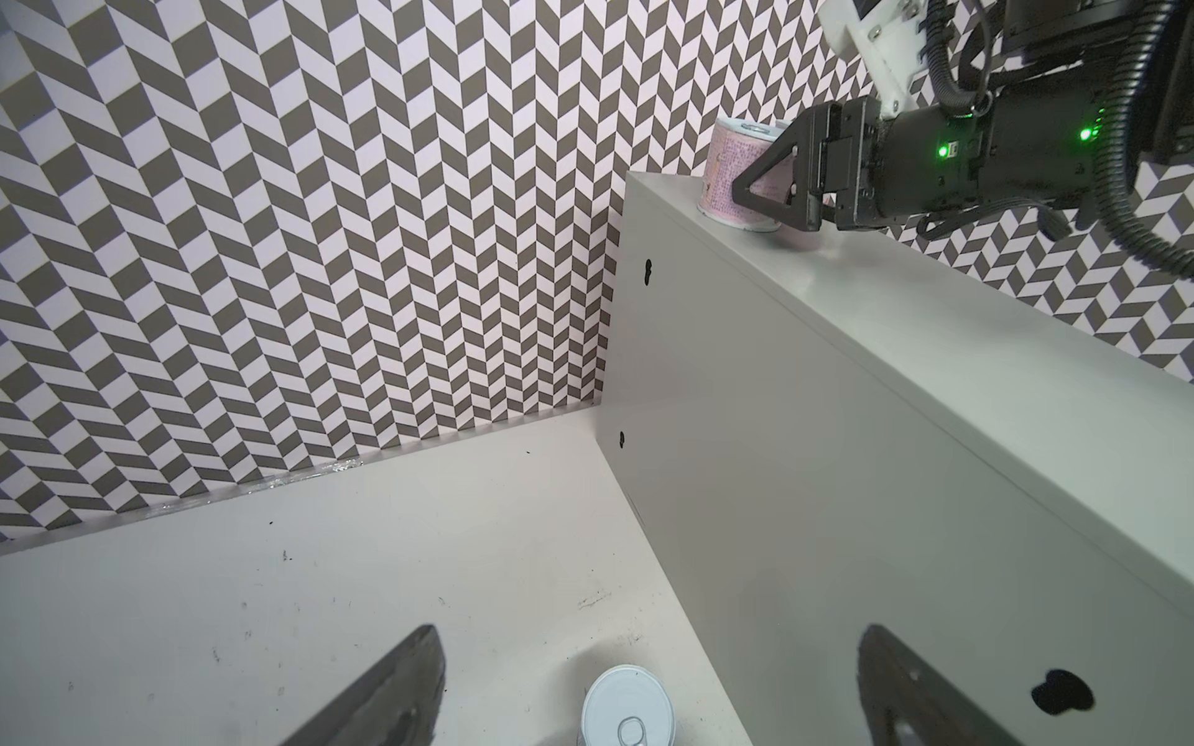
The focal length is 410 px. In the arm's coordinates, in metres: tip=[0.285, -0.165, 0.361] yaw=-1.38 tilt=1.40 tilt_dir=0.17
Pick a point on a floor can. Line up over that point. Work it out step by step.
Floor can: pixel (627, 710)
Where the gripper would land: below the image
Gap right in the image ≈ 0.031 m
Gap up in the image ≈ 0.088 m
Image right, in the arm's axes = (cos(yaw), sin(yaw)) = (cos(-1.38), sin(-1.38)) = (0.190, -0.982)
Image up, in the arm's axes = (-sin(yaw), cos(yaw)) = (0.982, 0.190)
Move = gap right · image right + gap up · image up = 0.031 · (0.190, -0.982) + 0.088 · (0.982, 0.190) = (0.092, -0.014) m
Goal = tip + move = (0.285, -0.165) + (0.092, -0.014) = (0.377, -0.179) m
Length of the move = √(0.092² + (-0.014)²) = 0.093 m
Already lined up (within 0.02 m)? 0.093 ≥ 0.02, so no
